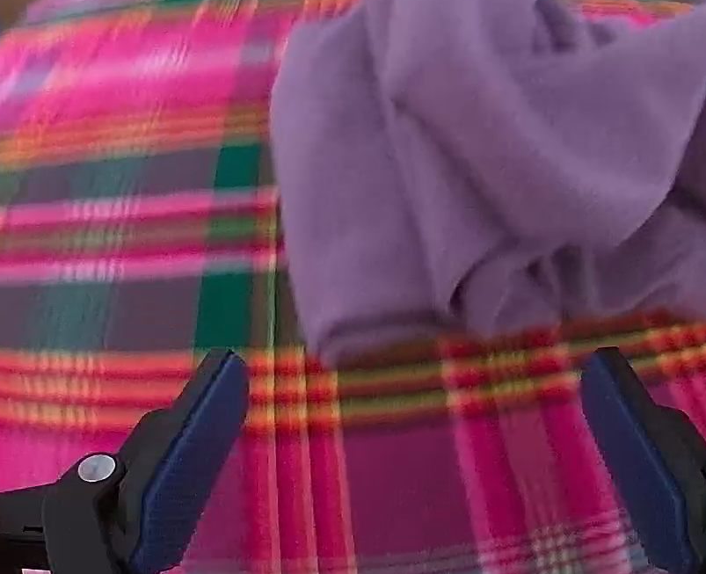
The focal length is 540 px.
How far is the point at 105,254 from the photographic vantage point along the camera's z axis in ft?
0.670

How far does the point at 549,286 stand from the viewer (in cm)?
15.0

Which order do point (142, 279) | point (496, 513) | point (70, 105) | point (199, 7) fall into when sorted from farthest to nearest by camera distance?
point (199, 7)
point (70, 105)
point (142, 279)
point (496, 513)

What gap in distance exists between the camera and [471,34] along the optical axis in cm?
11.5

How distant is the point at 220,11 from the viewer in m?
0.332

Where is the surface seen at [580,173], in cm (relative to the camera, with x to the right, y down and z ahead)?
(5.1, -2.5, 11.2)

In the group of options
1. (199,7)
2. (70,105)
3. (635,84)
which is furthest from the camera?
(199,7)

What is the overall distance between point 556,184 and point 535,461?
8.2 centimetres

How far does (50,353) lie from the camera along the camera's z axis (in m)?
0.178

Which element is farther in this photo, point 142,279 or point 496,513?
point 142,279

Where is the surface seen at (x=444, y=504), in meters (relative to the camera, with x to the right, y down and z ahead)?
(0.024, 0.061, 0.142)

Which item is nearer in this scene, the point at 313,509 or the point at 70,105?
the point at 313,509

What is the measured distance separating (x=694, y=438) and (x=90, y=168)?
26.0 cm

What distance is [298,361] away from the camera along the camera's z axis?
17.3 cm

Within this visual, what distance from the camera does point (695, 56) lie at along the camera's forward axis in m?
0.108

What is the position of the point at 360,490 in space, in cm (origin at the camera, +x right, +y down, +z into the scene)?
(0.1, 5.7, 14.6)

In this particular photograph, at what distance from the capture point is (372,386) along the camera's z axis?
0.166m

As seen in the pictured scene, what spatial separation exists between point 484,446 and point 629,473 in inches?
2.90

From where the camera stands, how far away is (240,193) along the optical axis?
221 millimetres

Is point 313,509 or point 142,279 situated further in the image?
point 142,279

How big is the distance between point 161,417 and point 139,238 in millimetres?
133

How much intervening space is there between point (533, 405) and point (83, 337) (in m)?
0.155

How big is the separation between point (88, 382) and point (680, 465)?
0.569 ft
